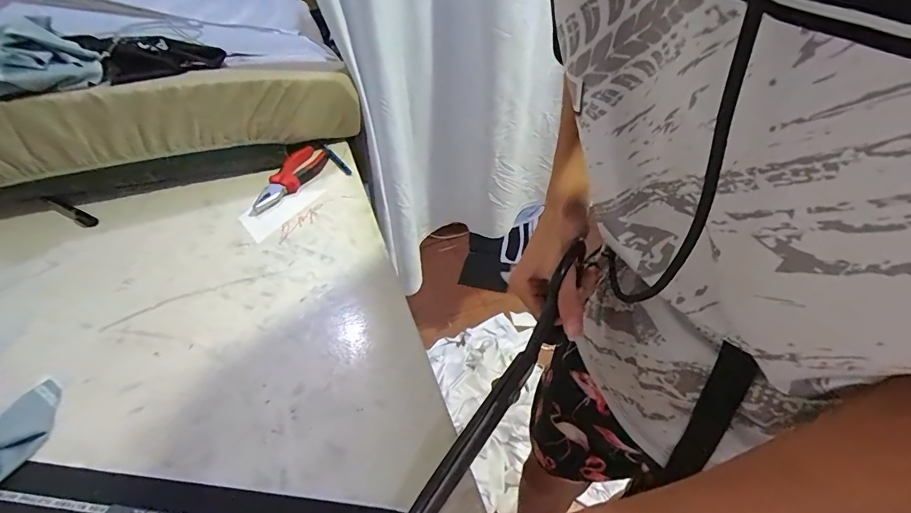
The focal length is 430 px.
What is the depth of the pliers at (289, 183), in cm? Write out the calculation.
Edge pixels: (250, 213), (327, 151)
Actual size parallel to the image plane ≈ 14.3 cm
Apparent size = sqrt((327 - 250)^2 + (213 - 151)^2) = 99 px
Depth = focal length * actual size / apparent size = 430 * 14.3 / 99 = 62.1 cm
